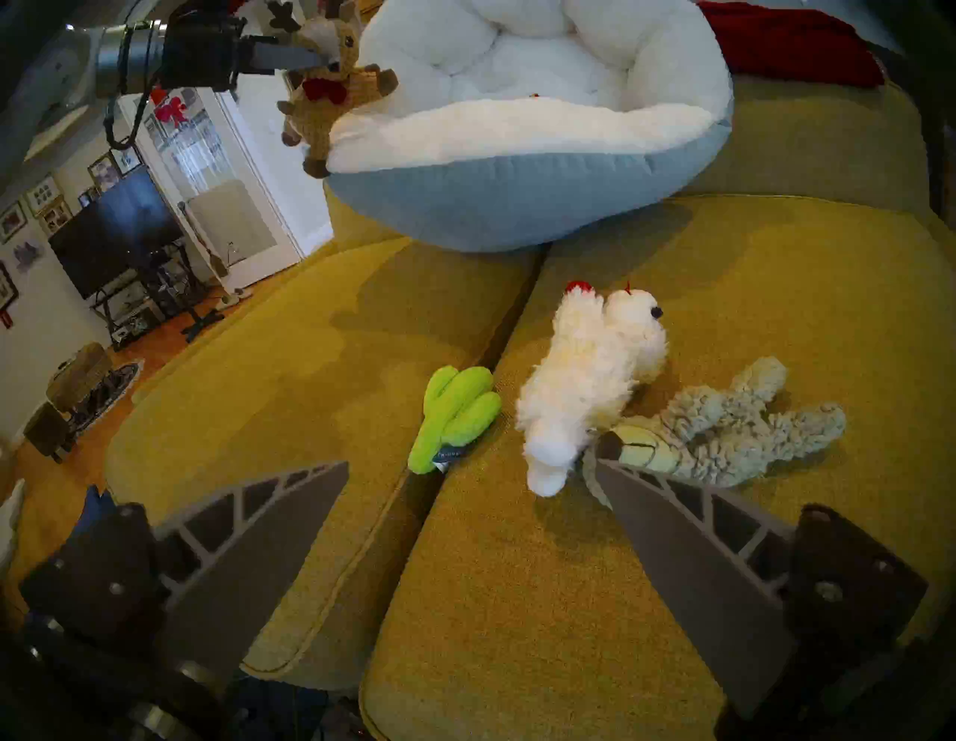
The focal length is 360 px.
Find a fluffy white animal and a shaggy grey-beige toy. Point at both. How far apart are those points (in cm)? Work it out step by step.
Fluffy white animal: at (609, 346), depth ≈ 22.7 cm
Shaggy grey-beige toy: at (711, 436), depth ≈ 18.1 cm
Gap in the image plane ≈ 6.4 cm
Depth gap = 22.7 - 18.1 = 4.6 cm
Total distance = sqrt(gap in the image plane^2 + depth gap^2) = sqrt(6.4^2 + 4.6^2) = 7.9 cm
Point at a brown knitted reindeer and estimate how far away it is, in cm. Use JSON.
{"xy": [340, 86], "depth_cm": 35.5}
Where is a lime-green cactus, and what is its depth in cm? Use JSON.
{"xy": [463, 405], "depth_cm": 30.1}
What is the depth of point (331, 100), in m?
0.361
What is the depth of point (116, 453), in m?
0.425
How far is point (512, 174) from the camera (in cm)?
31.6
